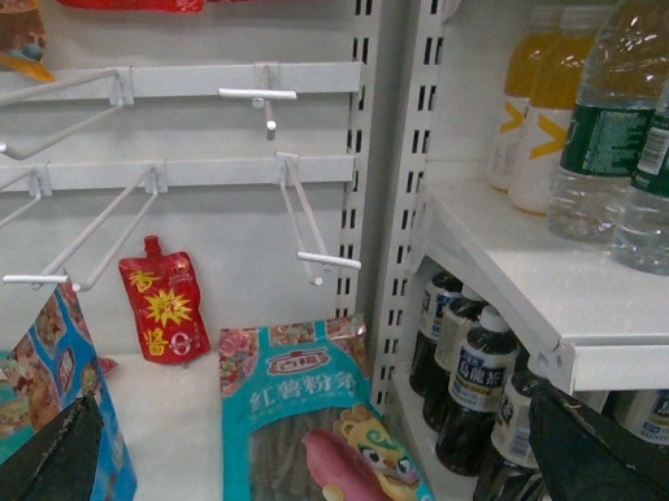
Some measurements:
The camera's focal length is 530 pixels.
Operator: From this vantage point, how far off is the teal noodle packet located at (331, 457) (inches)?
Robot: Maybe 20.1 in.
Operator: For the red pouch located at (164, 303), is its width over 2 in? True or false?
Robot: True.
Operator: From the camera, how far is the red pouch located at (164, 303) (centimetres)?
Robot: 69.3 cm or so.
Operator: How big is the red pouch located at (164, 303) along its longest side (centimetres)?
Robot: Probably 17.9 cm.
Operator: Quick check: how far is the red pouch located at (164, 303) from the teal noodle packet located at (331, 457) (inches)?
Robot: Best guess: 12.2 in.
